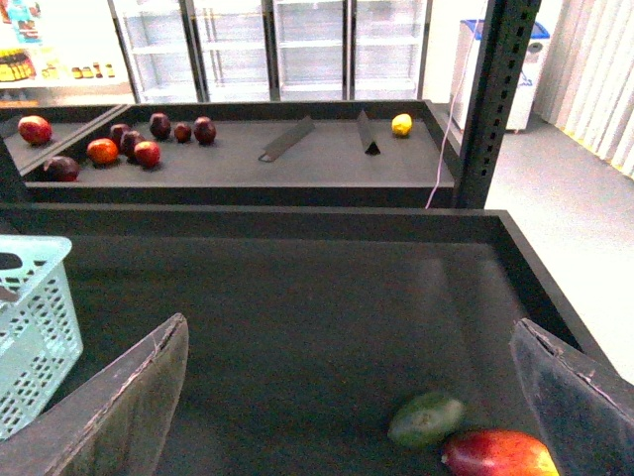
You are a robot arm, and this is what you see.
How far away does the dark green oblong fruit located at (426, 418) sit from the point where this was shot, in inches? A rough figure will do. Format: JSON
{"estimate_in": 18}

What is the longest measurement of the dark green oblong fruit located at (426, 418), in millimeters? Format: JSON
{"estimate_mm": 90}

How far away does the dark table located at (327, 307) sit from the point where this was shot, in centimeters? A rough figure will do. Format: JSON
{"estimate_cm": 68}

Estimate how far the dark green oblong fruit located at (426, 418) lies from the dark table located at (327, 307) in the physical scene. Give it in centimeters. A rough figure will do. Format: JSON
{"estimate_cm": 27}

